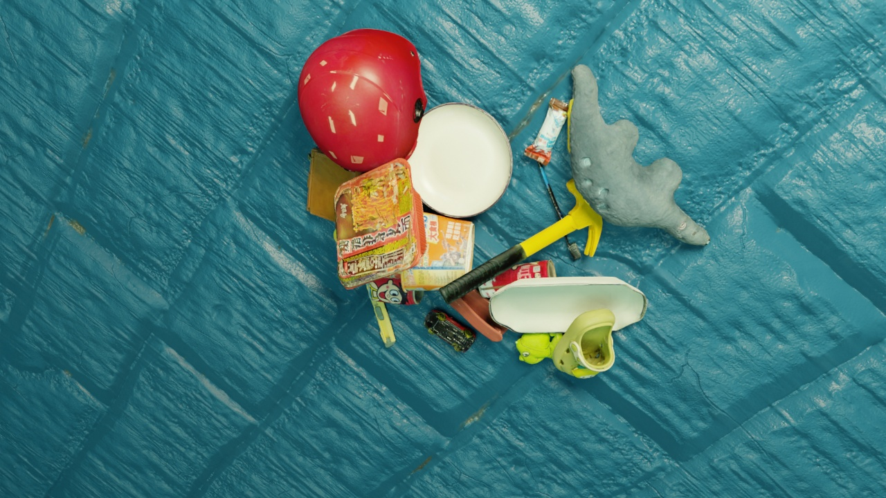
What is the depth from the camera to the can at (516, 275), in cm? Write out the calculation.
Edge pixels: (478, 289), (554, 265)
Physical size parallel to the image plane ≈ 14.3 cm
Size in the image = sqrt((554 - 478)^2 + (289 - 265)^2) = 80 px
Focal length ≈ 640 px
Depth = focal length * physical size / size in the image = 640 * 14.3 / 80 = 114.4 cm
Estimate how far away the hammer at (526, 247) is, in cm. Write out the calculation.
Edge pixels: (447, 303), (579, 192)
Physical size parallel to the image plane ≈ 28.6 cm
Size in the image = sqrt((579 - 447)^2 + (303 - 192)^2) = 172 px
Depth = focal length * physical size / size in the image = 640 * 28.6 / 172 = 106.4 cm
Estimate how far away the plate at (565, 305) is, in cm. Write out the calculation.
Edge pixels: (489, 306), (647, 301)
Physical size parallel to the image plane ≈ 27.4 cm
Size in the image = sqrt((647 - 489)^2 + (306 - 301)^2) = 158 px
Depth = focal length * physical size / size in the image = 640 * 27.4 / 158 = 111.0 cm
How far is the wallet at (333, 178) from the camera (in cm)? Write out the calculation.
Edge pixels: (335, 163), (308, 212)
Physical size parallel to the image plane ≈ 10.4 cm
Size in the image = sqrt((335 - 308)^2 + (212 - 163)^2) = 56 px
Depth = focal length * physical size / size in the image = 640 * 10.4 / 56 = 118.9 cm
